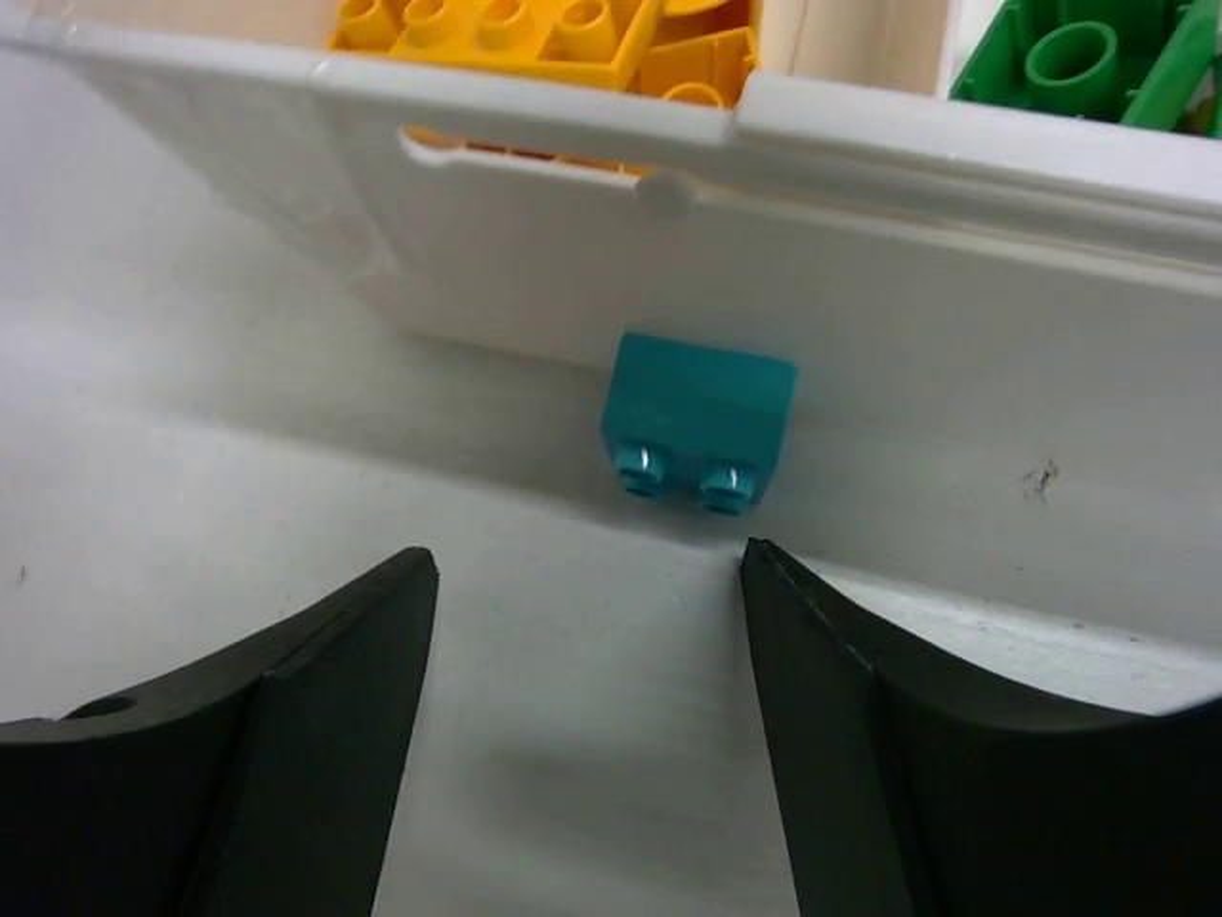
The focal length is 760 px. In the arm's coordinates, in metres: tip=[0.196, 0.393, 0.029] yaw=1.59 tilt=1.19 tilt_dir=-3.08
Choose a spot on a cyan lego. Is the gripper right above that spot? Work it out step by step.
Cyan lego: pixel (694, 415)
Going straight down, the gripper lands at: (592, 567)
Error right in the picture ~ 0.021 m
Error up in the picture ~ 0.021 m
Picture right, in the arm's axes = (cos(yaw), sin(yaw)) = (cos(1.59), sin(1.59)) = (-0.019, 1.000)
Picture up, in the arm's axes = (-sin(yaw), cos(yaw)) = (-1.000, -0.019)
Move = error right * picture right + error up * picture up = 0.021 * (-0.019, 1.000) + 0.021 * (-1.000, -0.019) = (-0.021, 0.021) m
Target = tip + move = (0.196, 0.393) + (-0.021, 0.021) = (0.175, 0.414) m
Length of the move = sqrt((-0.021)**2 + 0.021**2) = 0.030 m
Lined up (within 0.02 m)? 0.030 >= 0.02, so no
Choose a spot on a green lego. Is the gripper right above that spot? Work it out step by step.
Green lego: pixel (1121, 62)
Going straight down, the gripper lands at: (592, 567)
Error right in the picture ~ 0.097 m
Error up in the picture ~ 0.076 m
Picture right, in the arm's axes = (cos(yaw), sin(yaw)) = (cos(1.59), sin(1.59)) = (-0.019, 1.000)
Picture up, in the arm's axes = (-sin(yaw), cos(yaw)) = (-1.000, -0.019)
Move = error right * picture right + error up * picture up = 0.097 * (-0.019, 1.000) + 0.076 * (-1.000, -0.019) = (-0.078, 0.096) m
Target = tip + move = (0.196, 0.393) + (-0.078, 0.096) = (0.118, 0.489) m
Length of the move = sqrt((-0.078)**2 + 0.096**2) = 0.124 m
Lined up (within 0.02 m)? 0.124 >= 0.02, so no
